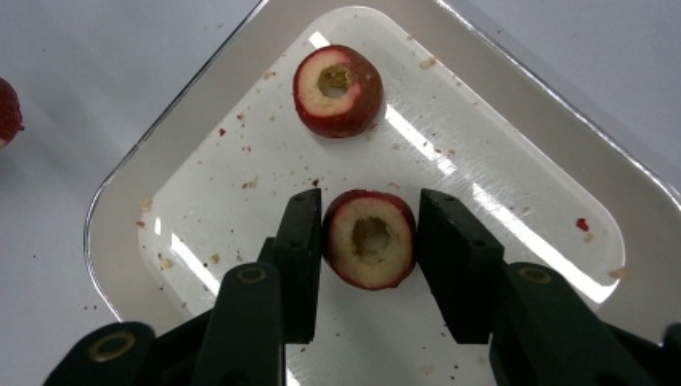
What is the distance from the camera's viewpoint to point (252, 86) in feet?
0.436

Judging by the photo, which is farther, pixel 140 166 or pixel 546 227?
pixel 140 166

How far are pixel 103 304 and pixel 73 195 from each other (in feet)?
0.164

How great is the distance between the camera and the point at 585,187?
10.5 cm

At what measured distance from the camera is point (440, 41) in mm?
112

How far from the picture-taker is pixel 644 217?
94 mm

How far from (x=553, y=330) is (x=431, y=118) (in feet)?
0.263

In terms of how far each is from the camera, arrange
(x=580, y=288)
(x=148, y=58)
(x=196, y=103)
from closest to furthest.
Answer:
(x=580, y=288)
(x=196, y=103)
(x=148, y=58)

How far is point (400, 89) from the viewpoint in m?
0.120

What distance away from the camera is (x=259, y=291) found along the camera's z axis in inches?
2.42

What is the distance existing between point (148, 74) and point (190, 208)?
0.202ft

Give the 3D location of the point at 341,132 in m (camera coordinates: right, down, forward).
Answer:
(0.000, -0.019, 0.112)

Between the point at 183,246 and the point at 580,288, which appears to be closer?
the point at 580,288

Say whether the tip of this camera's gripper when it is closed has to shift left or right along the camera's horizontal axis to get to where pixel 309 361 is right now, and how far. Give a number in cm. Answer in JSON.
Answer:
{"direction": "left", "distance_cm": 2.0}

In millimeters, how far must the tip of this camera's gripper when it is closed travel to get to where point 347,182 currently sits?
15

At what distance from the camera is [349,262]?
0.278 feet

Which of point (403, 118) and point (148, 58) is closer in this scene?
point (403, 118)

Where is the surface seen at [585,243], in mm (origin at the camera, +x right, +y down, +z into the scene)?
(74, 15, 105)

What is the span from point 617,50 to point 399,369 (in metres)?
0.123

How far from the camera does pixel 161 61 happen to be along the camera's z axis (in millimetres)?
146

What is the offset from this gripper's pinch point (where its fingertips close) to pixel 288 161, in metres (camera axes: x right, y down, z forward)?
(-0.028, -0.018, 0.015)

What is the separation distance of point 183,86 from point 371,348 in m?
0.125

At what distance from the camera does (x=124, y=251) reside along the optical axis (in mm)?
136

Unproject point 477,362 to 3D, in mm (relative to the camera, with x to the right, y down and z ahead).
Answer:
(44, 54, 110)

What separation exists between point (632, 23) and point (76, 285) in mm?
229

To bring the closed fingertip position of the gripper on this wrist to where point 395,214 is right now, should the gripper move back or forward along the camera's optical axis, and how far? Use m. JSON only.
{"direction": "back", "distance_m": 0.030}

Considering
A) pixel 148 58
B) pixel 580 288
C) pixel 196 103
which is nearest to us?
pixel 580 288
